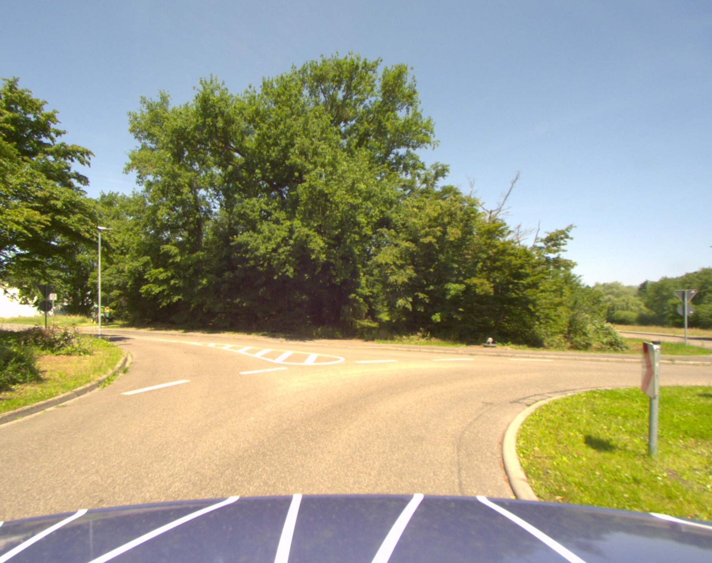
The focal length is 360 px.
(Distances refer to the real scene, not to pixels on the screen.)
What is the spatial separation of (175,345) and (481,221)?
16466 millimetres

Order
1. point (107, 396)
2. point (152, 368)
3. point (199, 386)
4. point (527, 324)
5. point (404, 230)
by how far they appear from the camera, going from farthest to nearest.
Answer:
point (404, 230) → point (527, 324) → point (152, 368) → point (199, 386) → point (107, 396)

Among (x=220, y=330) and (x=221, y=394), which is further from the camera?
(x=220, y=330)

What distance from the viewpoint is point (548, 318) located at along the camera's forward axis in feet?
58.5

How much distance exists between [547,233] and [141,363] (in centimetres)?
2018

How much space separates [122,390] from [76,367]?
2.74 metres

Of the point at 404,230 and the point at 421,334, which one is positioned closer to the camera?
the point at 421,334

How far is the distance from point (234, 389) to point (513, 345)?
15.6m

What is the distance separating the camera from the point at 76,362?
9.19 m

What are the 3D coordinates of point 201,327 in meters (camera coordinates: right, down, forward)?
(-12.05, 3.52, 26.05)

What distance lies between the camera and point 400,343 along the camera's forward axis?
19.8 m

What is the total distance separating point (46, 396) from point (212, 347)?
10.0 m

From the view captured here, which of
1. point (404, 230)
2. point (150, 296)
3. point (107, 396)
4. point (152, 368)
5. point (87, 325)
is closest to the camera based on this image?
point (107, 396)

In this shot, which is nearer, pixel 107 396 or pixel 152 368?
pixel 107 396

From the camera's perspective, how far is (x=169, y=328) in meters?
26.4

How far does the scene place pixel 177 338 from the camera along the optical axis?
2065cm

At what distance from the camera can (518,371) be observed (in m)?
11.4

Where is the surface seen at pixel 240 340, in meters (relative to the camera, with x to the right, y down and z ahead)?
(-6.97, 3.50, 20.48)

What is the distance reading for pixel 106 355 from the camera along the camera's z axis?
1117 centimetres

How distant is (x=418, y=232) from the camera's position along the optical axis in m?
20.0

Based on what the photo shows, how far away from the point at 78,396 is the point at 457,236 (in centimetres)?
1614

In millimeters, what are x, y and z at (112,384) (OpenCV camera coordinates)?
(-5673, 2382, 7387)

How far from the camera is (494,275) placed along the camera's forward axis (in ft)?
64.9
